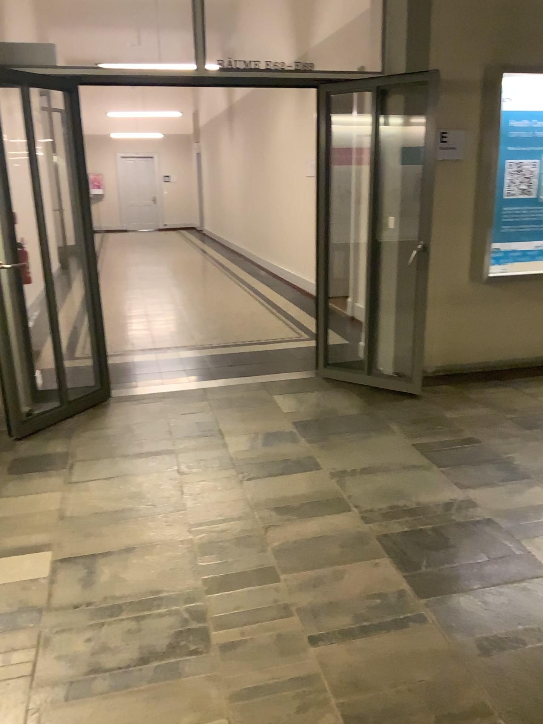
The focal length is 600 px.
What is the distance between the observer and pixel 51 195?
13.3 ft

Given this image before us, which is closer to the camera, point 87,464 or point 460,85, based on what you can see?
point 87,464

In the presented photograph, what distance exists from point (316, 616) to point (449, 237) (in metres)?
3.22

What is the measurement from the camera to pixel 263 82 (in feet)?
13.8

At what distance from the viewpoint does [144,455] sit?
3375mm

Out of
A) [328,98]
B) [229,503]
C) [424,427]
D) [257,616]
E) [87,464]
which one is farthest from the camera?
[328,98]

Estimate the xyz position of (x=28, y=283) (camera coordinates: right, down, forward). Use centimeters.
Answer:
(-164, -48, 409)

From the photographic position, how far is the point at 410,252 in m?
4.46

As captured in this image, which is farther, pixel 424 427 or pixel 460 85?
pixel 460 85

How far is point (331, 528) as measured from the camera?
2.67 meters

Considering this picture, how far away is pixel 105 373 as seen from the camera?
4.25 metres

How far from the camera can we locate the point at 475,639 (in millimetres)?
2016

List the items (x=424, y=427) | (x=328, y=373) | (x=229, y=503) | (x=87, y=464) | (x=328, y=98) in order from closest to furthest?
(x=229, y=503) → (x=87, y=464) → (x=424, y=427) → (x=328, y=98) → (x=328, y=373)

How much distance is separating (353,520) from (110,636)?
1.16m

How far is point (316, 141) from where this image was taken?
13.8ft

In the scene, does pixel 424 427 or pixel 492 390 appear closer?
pixel 424 427

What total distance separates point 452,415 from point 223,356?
1.93 m

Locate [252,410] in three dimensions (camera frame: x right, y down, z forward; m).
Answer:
(-0.12, 0.37, 3.98)

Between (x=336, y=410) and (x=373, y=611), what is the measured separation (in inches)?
75.9

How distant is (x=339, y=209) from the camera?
4.75 meters

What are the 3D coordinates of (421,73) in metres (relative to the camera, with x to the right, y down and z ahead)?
(0.97, -1.80, 3.88)

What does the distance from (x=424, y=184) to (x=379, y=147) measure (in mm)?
470

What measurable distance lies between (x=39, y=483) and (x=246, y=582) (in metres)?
1.36
